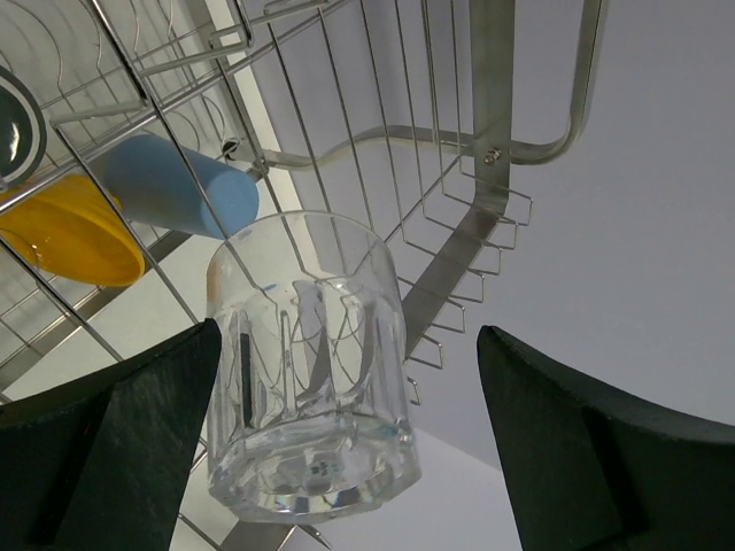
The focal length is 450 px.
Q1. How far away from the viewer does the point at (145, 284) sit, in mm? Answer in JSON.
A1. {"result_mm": 532}

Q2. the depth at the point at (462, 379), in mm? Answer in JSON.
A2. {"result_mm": 823}

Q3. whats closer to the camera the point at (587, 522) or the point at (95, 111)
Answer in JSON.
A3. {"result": "point at (587, 522)"}

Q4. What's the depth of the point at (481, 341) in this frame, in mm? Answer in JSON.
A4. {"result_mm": 145}

